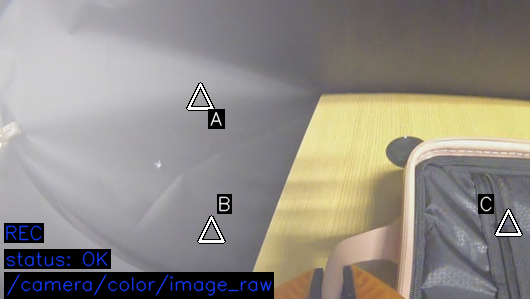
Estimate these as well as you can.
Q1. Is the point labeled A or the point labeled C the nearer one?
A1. Between the point labeled C and the point labeled A, the nearer to the camera turns out to be the point labeled C.

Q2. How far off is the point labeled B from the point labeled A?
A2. A straight line from the point labeled A to the point labeled B would be 24.4 cm long.

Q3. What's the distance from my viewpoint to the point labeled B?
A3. The depth of the point labeled B is 41.6 cm.

